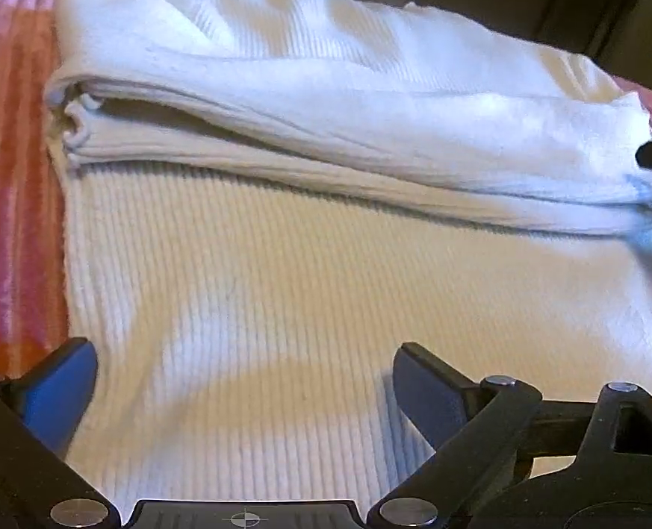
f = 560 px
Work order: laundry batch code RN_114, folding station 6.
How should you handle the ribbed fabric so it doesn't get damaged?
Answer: Pinch gently, avoid stretching or snagging it
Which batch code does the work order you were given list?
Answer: The work order lists batch code RN_114.
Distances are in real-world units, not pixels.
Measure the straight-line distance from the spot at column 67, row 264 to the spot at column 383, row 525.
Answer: roughly 12.5 cm
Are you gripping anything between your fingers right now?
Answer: No, my fingers are open and nothing is gripped between them.
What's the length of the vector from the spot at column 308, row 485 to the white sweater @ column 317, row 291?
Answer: roughly 6.3 cm
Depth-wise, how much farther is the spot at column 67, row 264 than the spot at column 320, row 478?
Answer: roughly 2.5 cm
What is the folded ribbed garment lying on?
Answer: A red and pink striped cloth
